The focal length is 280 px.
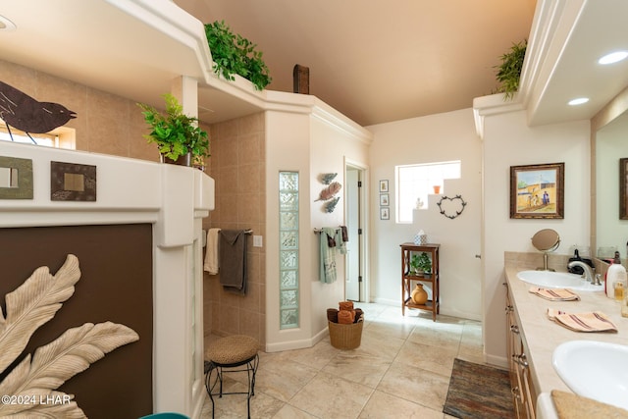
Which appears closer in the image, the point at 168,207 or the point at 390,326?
the point at 168,207

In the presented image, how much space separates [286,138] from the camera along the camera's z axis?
2.89m

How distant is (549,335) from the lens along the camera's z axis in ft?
4.01

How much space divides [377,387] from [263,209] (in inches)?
73.1

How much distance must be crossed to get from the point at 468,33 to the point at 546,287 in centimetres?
241

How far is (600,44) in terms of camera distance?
1284 millimetres

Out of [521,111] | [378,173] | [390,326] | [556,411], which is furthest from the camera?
[378,173]

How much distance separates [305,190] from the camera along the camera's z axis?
296cm

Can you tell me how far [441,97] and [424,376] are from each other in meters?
3.12

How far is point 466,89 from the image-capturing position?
10.9ft

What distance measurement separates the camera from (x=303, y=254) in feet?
9.66

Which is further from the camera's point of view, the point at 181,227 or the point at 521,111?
the point at 521,111

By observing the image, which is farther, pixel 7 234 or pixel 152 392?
pixel 152 392

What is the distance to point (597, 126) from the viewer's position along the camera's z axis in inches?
84.9

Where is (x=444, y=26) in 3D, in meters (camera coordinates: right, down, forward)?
(1.28, -1.79, 2.72)

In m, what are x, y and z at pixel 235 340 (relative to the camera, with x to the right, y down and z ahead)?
(-0.59, 0.99, 2.11)

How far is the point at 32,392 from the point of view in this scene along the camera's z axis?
3.44 feet

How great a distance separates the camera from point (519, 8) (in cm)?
248

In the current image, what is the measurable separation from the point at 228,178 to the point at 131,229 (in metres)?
1.76

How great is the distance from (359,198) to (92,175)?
350 cm

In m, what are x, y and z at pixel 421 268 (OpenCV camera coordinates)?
(1.43, 0.78, 3.73)

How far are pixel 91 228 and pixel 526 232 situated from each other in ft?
10.4

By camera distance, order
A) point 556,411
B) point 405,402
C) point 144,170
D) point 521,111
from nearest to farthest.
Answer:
point 556,411, point 144,170, point 405,402, point 521,111
